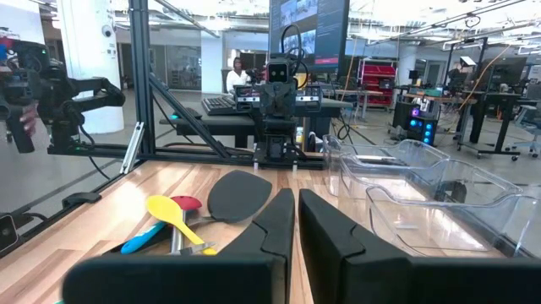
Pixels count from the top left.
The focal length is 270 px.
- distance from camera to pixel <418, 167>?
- 676 mm
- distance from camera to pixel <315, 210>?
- 84 mm
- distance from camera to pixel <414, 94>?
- 4895 mm
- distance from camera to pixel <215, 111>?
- 1142 mm
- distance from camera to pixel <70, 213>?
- 476 mm
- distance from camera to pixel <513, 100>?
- 3947 mm
